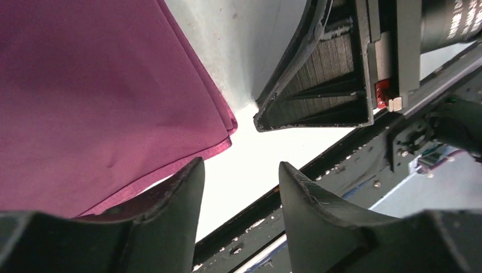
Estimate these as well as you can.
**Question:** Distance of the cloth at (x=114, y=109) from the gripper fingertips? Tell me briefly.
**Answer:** The distance from the fingertips to the cloth at (x=114, y=109) is 93 mm.

